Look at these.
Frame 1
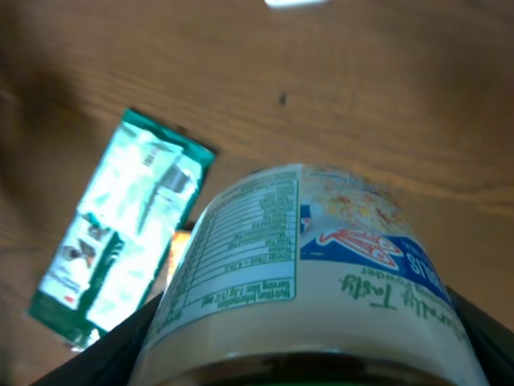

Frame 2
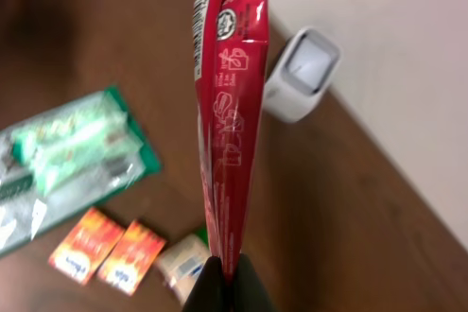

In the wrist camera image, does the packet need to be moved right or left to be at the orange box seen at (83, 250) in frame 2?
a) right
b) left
b)
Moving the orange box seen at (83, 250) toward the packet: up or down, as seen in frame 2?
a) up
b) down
a)
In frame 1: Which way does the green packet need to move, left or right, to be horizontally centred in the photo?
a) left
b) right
b)
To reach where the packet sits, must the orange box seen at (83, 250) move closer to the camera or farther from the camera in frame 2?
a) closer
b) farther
a)
